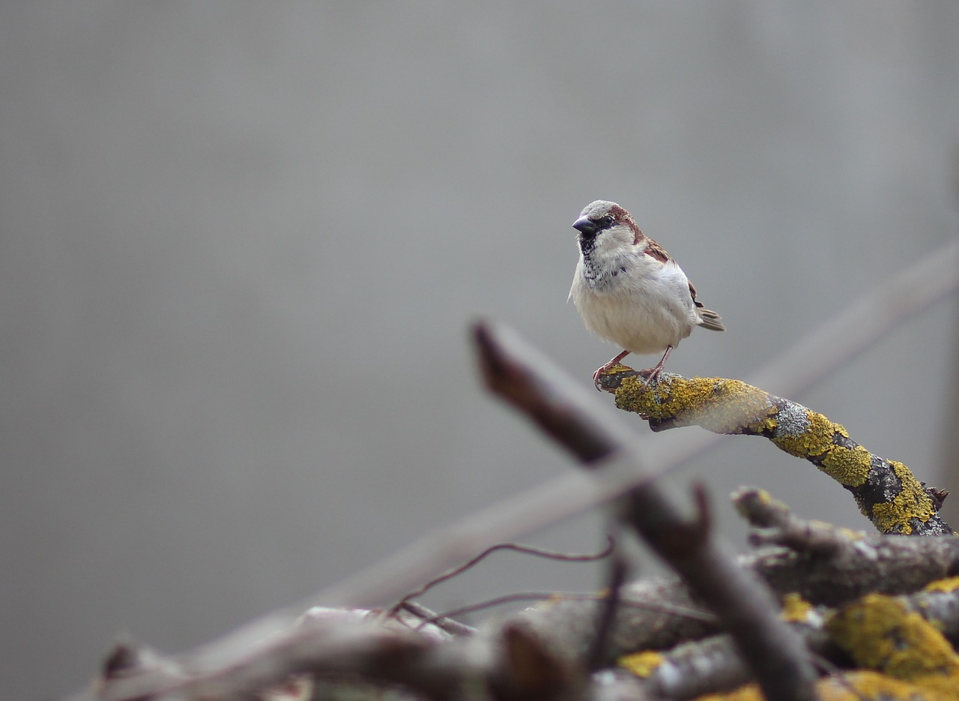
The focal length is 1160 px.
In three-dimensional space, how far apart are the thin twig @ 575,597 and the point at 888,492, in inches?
11.2 inches
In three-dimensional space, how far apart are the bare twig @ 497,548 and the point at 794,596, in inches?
5.0 inches
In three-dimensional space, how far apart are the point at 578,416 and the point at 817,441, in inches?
14.1 inches
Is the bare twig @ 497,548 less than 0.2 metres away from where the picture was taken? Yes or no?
no
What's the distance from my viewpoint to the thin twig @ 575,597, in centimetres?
47.2 centimetres
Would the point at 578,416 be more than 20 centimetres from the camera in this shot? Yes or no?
yes
